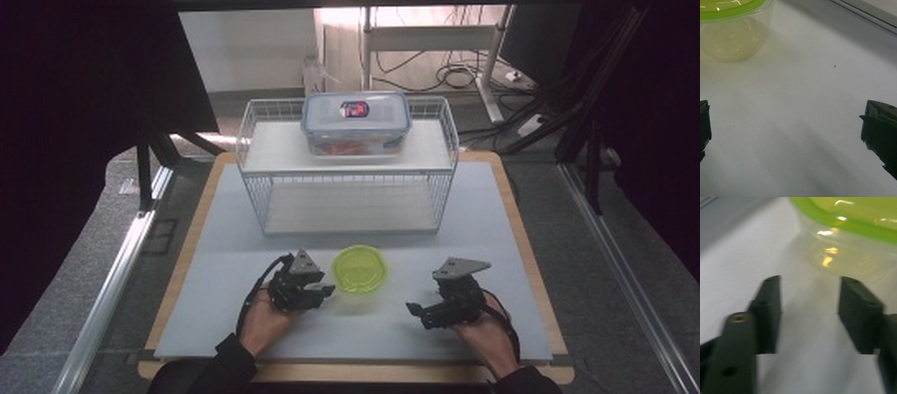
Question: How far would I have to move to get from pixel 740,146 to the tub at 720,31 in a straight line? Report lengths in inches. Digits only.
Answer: 5.2

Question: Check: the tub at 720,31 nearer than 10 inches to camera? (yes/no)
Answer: Yes

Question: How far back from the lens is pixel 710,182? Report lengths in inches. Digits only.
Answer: 4.6

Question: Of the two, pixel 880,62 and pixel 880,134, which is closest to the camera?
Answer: pixel 880,134

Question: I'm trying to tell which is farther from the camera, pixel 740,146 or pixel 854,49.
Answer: pixel 854,49

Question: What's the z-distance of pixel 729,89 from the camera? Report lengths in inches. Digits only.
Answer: 6.0

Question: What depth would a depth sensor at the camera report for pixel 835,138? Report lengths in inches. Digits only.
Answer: 5.6

